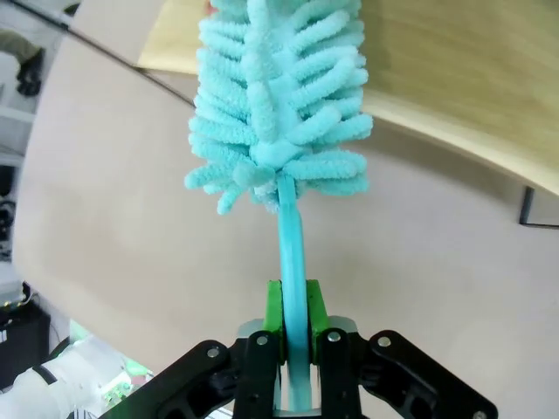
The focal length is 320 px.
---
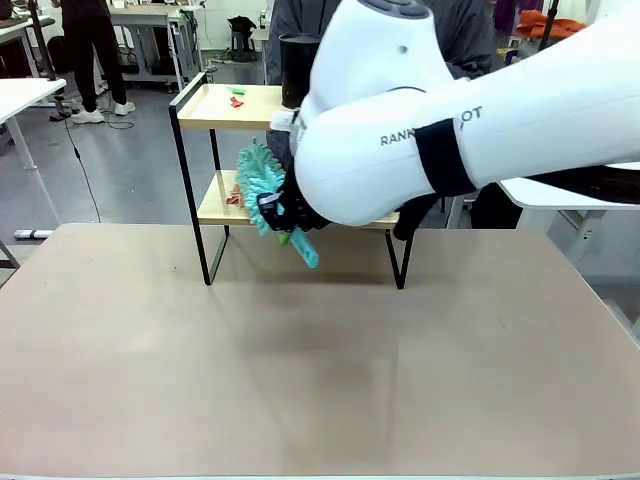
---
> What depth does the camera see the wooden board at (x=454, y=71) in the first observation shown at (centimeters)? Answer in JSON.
{"value_cm": 16.5}
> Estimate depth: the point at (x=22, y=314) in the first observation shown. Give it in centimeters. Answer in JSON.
{"value_cm": 141.3}
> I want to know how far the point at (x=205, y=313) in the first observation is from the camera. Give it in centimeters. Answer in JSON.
{"value_cm": 38.2}
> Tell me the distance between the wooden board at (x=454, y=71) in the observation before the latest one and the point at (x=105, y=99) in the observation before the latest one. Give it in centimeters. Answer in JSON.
{"value_cm": 46.6}
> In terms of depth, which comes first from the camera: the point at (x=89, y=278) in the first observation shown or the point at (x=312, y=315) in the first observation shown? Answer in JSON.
{"value": "point at (x=312, y=315) in the first observation shown"}
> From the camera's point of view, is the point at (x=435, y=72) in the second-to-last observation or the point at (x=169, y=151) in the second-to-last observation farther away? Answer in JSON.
{"value": "point at (x=169, y=151) in the second-to-last observation"}
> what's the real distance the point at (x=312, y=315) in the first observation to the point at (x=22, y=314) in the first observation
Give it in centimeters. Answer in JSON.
{"value_cm": 214.3}
